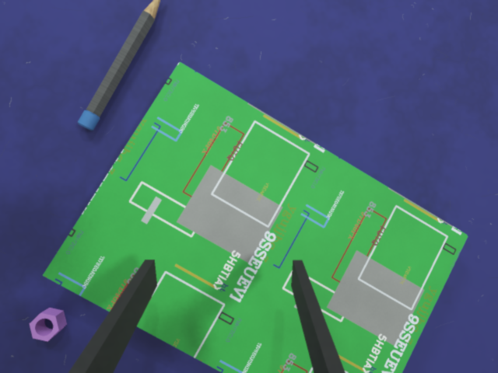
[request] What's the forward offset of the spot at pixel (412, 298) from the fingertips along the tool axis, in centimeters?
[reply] 2.6 cm
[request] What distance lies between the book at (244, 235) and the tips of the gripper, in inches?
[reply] 1.3 in
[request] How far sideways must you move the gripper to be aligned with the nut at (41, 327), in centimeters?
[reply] left by 12.3 cm
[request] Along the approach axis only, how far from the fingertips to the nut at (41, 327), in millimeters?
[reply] 24 mm
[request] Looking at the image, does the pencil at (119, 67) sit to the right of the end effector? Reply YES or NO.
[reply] NO
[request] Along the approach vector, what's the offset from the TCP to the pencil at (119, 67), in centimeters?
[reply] 7.9 cm
